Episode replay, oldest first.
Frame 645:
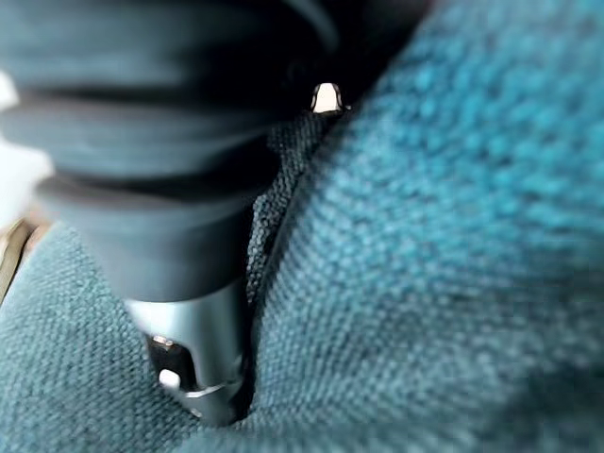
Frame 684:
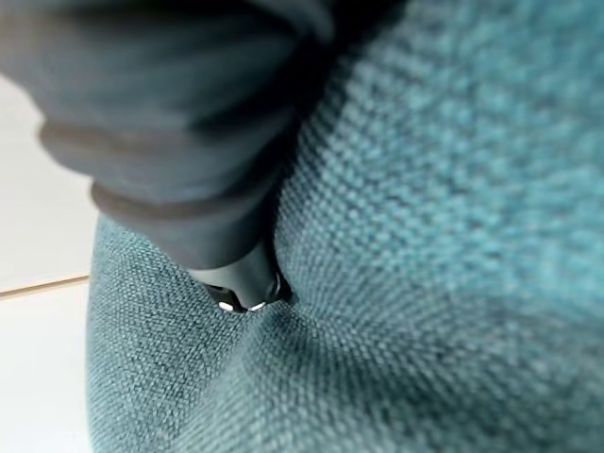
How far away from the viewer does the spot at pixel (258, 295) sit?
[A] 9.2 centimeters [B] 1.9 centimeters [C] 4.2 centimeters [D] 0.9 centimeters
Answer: A
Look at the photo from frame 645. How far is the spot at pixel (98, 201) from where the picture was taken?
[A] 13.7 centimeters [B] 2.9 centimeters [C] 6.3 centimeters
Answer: C
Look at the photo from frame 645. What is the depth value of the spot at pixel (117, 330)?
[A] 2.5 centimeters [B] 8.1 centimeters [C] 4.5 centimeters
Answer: B
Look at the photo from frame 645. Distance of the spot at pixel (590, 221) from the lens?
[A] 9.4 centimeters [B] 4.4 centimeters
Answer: B
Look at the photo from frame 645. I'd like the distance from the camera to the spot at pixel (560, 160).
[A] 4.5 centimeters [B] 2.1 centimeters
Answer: A
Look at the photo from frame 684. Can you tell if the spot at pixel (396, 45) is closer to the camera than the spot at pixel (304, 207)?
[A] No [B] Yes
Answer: B
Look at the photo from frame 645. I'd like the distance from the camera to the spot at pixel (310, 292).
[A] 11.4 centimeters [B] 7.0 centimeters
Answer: B
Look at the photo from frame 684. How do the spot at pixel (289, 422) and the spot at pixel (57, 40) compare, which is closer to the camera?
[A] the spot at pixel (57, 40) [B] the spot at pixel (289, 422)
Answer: A
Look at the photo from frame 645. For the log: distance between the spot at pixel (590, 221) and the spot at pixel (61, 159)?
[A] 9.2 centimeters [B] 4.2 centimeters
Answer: A
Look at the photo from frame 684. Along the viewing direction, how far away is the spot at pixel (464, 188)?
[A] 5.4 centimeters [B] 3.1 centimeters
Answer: A
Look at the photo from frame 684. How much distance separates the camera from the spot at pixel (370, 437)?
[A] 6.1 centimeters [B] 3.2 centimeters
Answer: A
